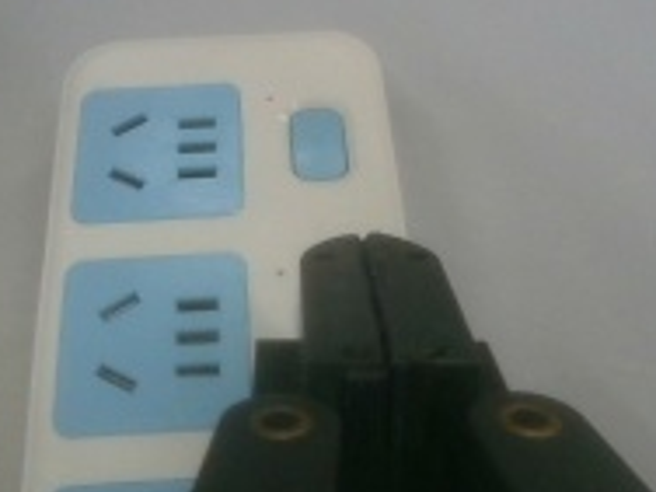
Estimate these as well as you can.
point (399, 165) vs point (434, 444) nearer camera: point (434, 444)
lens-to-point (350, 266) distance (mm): 107
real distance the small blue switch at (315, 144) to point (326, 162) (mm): 5
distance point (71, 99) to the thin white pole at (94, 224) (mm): Not in the image.
